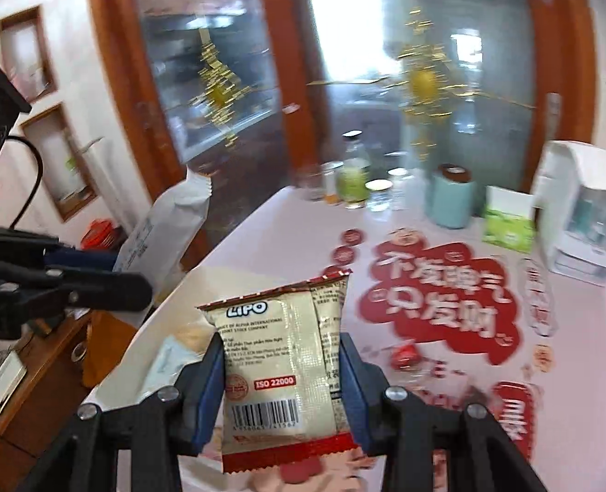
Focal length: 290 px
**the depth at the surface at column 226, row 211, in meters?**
1.164 m from the camera.

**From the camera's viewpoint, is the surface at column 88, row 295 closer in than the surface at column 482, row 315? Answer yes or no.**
Yes.

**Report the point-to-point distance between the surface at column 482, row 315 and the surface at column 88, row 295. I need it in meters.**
They're about 0.544 m apart.

